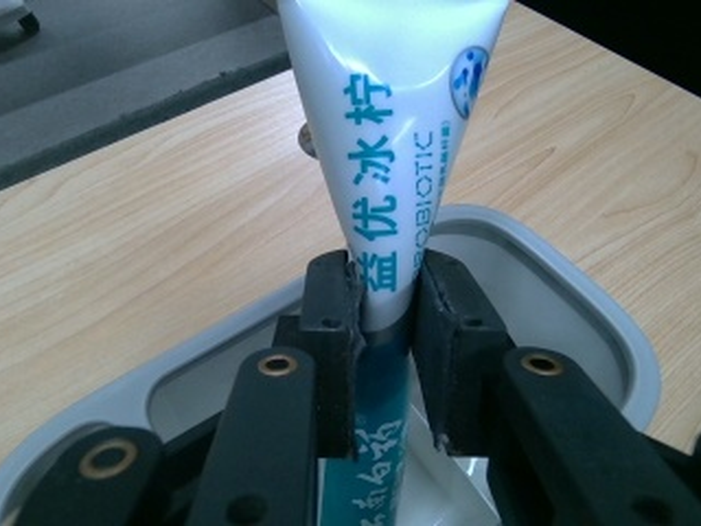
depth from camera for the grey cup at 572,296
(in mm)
131 millimetres
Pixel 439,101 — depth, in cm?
7.7 centimetres
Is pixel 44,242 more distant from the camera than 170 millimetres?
Yes
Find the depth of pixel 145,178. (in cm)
29.8 centimetres
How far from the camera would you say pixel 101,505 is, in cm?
4.9 centimetres
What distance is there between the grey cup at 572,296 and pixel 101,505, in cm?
12.0 centimetres
